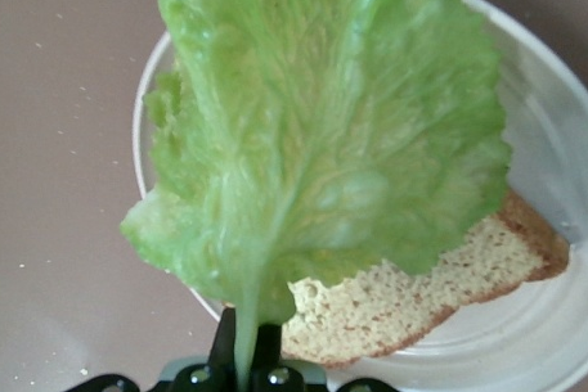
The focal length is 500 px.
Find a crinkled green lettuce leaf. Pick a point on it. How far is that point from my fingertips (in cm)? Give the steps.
Where the fingertips would meet: pixel (254, 340), depth ≈ 16.4 cm
Crinkled green lettuce leaf: pixel (326, 112), depth ≈ 12.1 cm
Ahead = object depth - fingertip depth = 12.1 - 16.4 = -4.3 cm
Right of the fingertips ≈ 2.0 cm
Down from the fingertips ≈ -7.1 cm
Straight-line distance = √(ahead² + right² + down²) = √((-4.3)² + 2.0² + (-7.1)²) = 8.5 cm
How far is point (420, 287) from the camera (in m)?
0.19
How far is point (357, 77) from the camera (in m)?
0.12
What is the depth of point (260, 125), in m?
0.12
